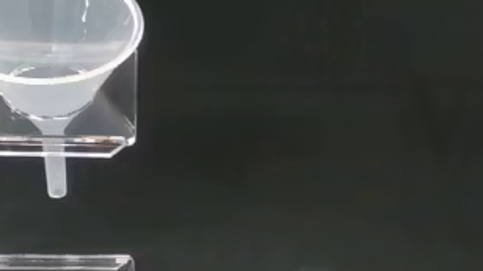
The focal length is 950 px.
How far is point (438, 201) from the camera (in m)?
0.681
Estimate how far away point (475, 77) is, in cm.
78.8
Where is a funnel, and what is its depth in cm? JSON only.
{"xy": [44, 33], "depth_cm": 46.8}
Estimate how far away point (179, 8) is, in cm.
84.2
